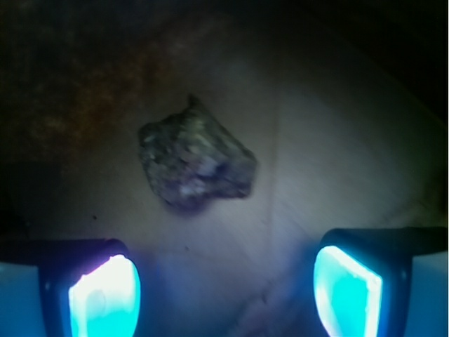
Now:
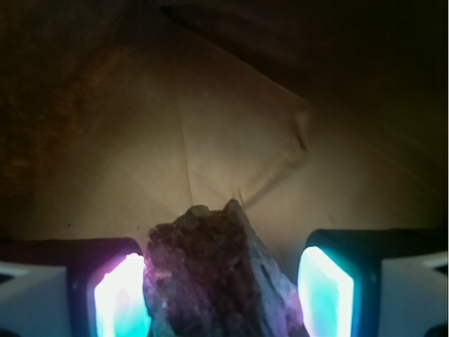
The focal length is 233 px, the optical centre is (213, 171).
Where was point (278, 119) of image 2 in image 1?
out of view
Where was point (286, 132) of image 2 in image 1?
out of view
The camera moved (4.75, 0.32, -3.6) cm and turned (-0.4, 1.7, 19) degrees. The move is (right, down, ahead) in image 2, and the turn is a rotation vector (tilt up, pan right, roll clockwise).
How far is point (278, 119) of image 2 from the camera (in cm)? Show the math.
Same point in image 1: out of view, so can't triangulate
Estimated depth ≈ 10.5 cm
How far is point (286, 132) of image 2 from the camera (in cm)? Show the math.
Same point in image 1: out of view, so can't triangulate
Estimated depth ≈ 10.5 cm
